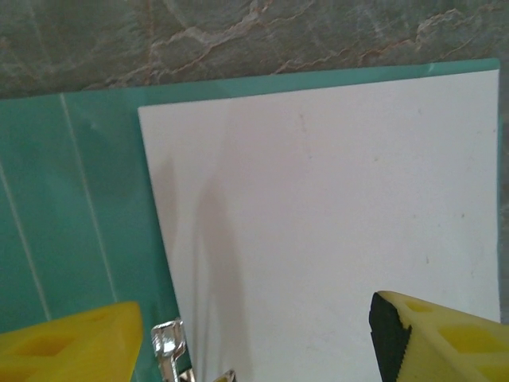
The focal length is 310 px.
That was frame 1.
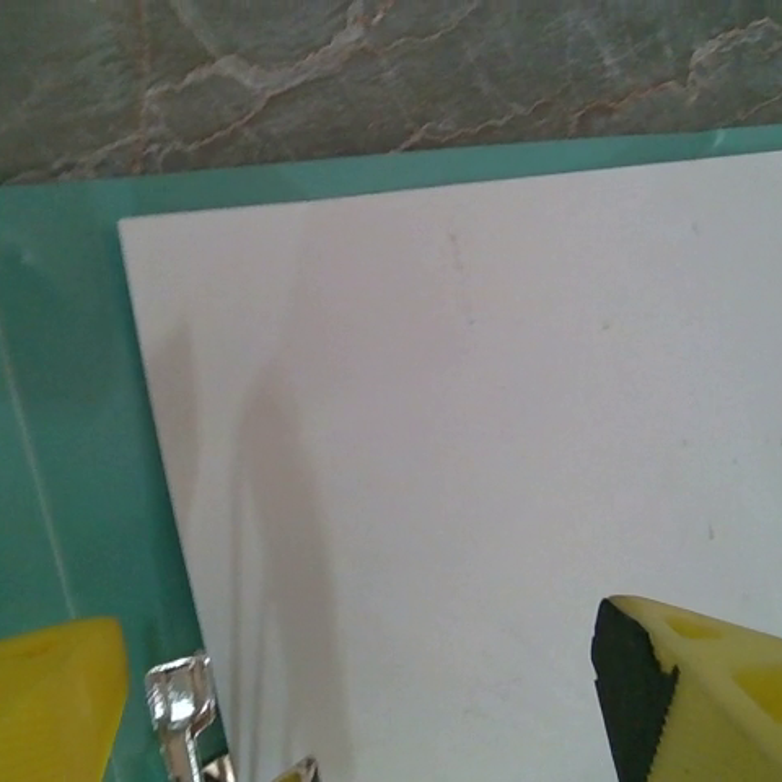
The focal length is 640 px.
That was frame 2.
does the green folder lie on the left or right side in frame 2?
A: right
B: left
B
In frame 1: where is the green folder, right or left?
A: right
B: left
B
